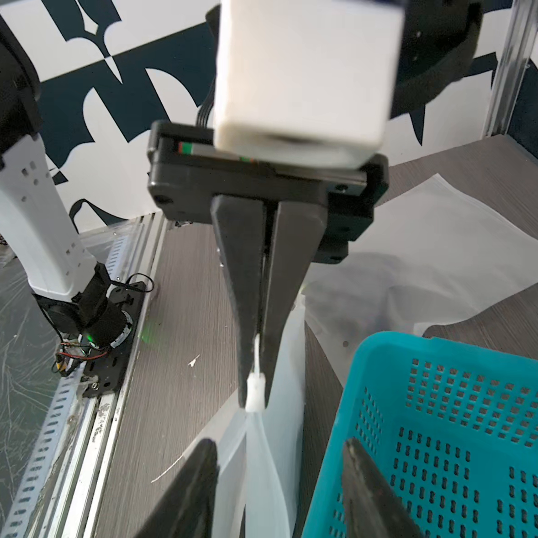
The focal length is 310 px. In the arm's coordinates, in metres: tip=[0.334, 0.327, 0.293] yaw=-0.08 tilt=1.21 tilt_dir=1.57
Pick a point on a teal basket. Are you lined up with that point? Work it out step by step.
Teal basket: at (519, 451)
Where the gripper would land if lowered straight down: (349, 536)
Offset right in the picture ≈ 0.170 m
Offset up in the picture ≈ 0.057 m
Picture right, in the arm's axes = (cos(yaw), sin(yaw)) = (cos(-0.08), sin(-0.08)) = (0.997, -0.080)
Picture up, in the arm's axes = (-sin(yaw), cos(yaw)) = (0.080, 0.997)
Move = offset right * picture right + offset up * picture up = 0.170 * (0.997, -0.080) + 0.057 * (0.080, 0.997) = (0.174, 0.043) m
Target = tip + move = (0.334, 0.327) + (0.174, 0.043) = (0.508, 0.370) m
Length of the move = sqrt(0.174^2 + 0.043^2) = 0.179 m
Lined up (within 0.02 m)? 0.179 >= 0.02, so no
